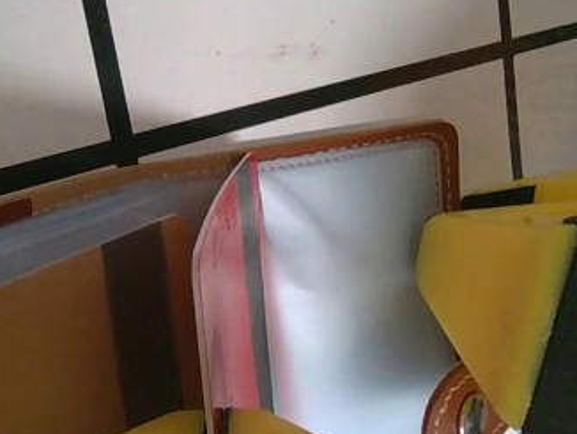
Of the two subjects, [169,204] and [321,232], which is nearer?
[169,204]

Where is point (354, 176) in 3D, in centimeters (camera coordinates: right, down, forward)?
(1.3, -0.8, 13.9)

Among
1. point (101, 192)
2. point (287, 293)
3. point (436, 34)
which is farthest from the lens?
point (436, 34)

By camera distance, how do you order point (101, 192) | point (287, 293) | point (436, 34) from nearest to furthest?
point (101, 192) < point (287, 293) < point (436, 34)

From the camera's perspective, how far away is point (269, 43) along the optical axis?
127 mm

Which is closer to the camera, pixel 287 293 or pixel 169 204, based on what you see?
pixel 169 204

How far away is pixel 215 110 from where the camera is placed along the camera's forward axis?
4.78 inches

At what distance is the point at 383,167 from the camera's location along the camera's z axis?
0.472 ft

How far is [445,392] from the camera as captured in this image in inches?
6.26

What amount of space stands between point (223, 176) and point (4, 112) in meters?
0.038

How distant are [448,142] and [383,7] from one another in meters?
0.033

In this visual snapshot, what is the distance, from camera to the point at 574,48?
18.5 centimetres

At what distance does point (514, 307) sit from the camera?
0.383 feet

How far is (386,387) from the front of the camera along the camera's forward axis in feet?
0.495

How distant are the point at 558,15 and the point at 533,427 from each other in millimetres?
107

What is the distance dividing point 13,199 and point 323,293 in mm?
63

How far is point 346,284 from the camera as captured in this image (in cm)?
14.1

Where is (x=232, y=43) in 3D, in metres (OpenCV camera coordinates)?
(-0.010, -0.031, 0.122)

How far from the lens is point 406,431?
0.155 metres

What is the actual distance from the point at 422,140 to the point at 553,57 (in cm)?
5.3

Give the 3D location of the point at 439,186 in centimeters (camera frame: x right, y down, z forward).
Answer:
(3.2, -0.7, 15.6)

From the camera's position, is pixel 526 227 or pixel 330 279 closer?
pixel 526 227
